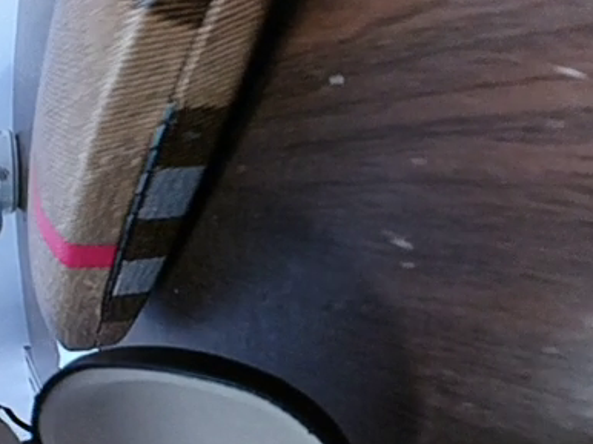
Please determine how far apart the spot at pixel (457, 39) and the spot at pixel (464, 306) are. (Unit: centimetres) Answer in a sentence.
The segment joining the spot at pixel (457, 39) and the spot at pixel (464, 306) has a length of 3.7 centimetres.
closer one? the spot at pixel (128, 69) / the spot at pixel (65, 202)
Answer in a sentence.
Between the spot at pixel (128, 69) and the spot at pixel (65, 202), the one more in the foreground is the spot at pixel (128, 69).
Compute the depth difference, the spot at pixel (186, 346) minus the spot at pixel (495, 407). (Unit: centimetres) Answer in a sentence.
The depth gap between the spot at pixel (495, 407) and the farther spot at pixel (186, 346) is 8.4 centimetres.
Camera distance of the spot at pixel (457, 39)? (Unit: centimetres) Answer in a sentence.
From the viewpoint of this photo, the spot at pixel (457, 39) is 6.7 centimetres away.
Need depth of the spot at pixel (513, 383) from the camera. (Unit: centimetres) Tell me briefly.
The spot at pixel (513, 383) sits 6.3 centimetres from the camera.
